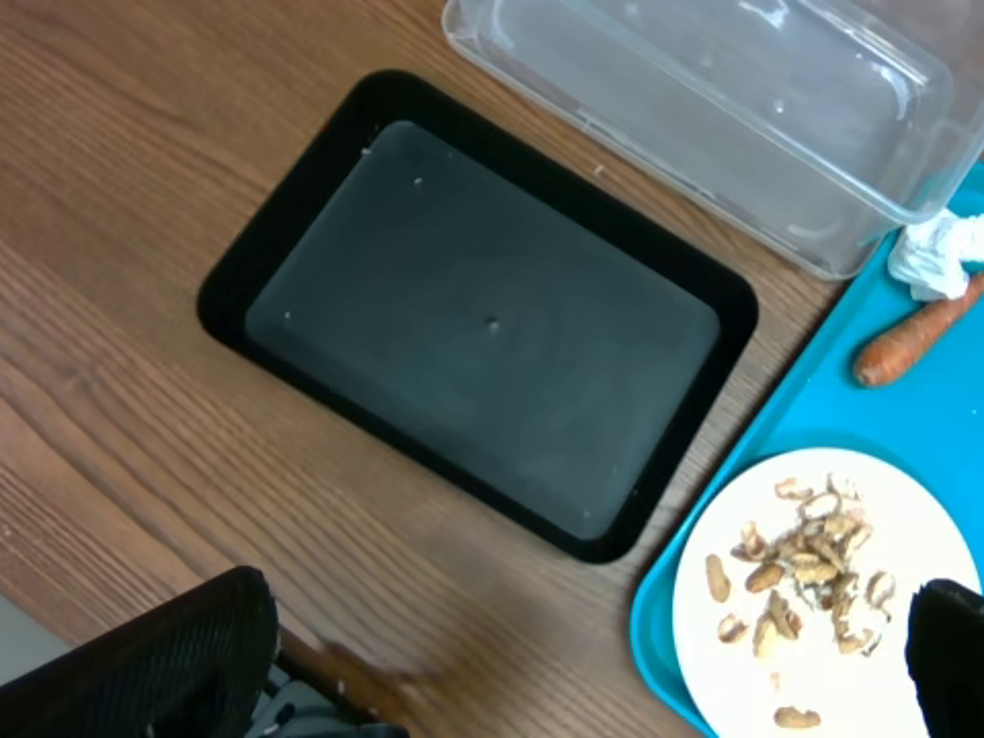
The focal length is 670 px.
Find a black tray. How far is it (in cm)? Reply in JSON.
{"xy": [439, 283], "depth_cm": 39.9}
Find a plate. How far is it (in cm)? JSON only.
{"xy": [853, 687], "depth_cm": 38.3}
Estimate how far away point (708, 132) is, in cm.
37.4
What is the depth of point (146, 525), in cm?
35.8
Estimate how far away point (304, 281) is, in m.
0.390
